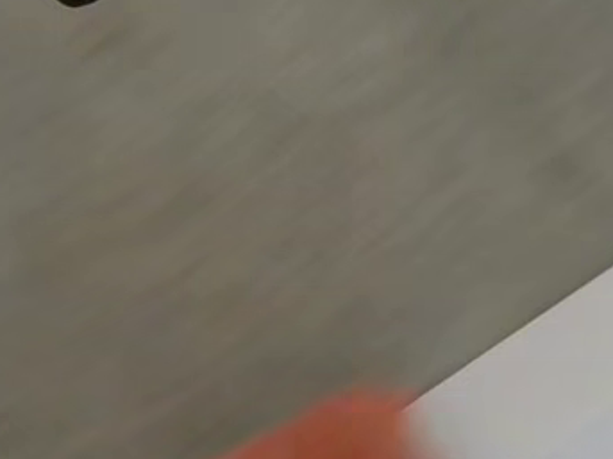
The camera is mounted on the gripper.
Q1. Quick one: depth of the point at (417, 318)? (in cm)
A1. 63.2cm

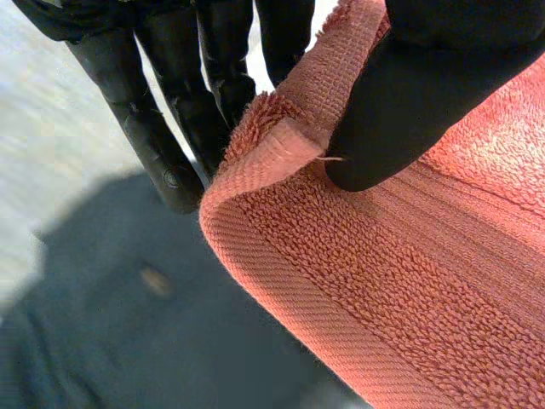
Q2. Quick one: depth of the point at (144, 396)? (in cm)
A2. 21.2cm

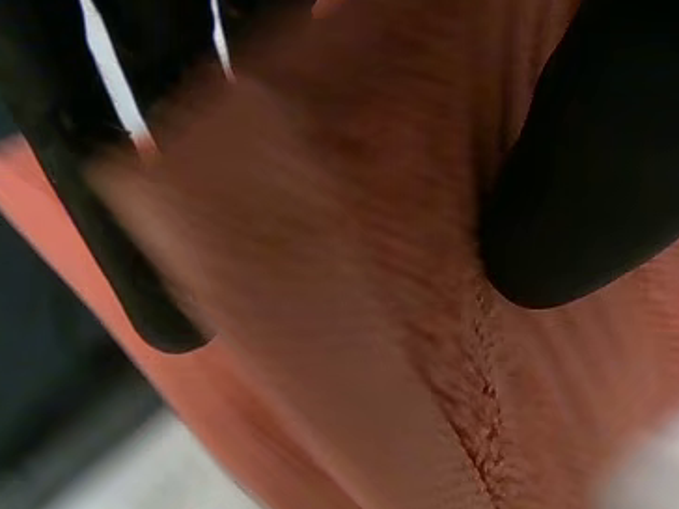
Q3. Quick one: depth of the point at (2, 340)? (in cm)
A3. 27.6cm

